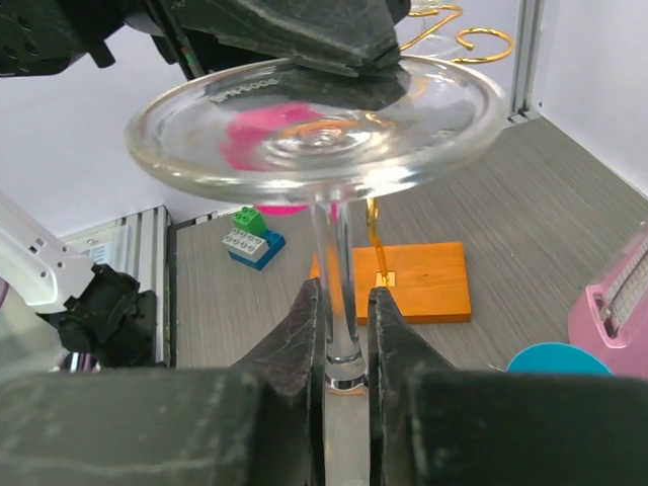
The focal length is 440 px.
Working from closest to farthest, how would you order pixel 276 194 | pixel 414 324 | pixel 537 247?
pixel 276 194
pixel 414 324
pixel 537 247

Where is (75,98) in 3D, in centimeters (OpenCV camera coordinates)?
(-36.7, -21.4, 67.8)

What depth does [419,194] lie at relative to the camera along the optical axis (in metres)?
0.712

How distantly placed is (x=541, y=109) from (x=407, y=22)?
0.318 metres

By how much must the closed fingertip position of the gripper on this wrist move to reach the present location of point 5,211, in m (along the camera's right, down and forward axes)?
(-0.312, -0.048, 0.291)

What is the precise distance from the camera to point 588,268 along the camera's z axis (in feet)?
1.786

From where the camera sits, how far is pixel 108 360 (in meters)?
0.547

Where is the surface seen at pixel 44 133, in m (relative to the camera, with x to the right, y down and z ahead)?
(-0.424, -0.167, 0.698)

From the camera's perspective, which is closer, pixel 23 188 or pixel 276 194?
pixel 276 194

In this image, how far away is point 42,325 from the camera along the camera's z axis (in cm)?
69.2

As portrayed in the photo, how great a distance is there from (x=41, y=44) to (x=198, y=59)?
13.6 centimetres

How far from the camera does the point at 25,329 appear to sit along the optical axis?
69.3 centimetres

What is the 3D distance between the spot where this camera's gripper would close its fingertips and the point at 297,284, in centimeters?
49.1

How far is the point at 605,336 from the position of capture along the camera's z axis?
0.413 metres

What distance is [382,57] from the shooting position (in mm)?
99

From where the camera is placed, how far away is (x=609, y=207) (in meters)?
0.609

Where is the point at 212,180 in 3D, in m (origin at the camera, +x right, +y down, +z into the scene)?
(-0.019, -0.011, 0.076)

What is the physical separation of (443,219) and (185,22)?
575 mm

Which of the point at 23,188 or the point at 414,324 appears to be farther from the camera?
the point at 23,188

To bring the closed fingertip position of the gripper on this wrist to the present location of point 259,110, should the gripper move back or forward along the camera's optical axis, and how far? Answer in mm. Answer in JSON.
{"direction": "back", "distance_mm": 49}

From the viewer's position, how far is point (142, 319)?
0.604 m

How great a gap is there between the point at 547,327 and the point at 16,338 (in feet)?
2.447

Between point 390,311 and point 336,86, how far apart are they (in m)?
0.058

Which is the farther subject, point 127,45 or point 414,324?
point 127,45

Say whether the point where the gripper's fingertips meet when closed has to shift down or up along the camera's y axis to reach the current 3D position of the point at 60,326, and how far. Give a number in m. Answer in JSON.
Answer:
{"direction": "down", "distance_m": 0.074}

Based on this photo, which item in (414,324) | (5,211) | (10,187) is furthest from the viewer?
(10,187)

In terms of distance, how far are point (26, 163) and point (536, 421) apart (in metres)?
0.853
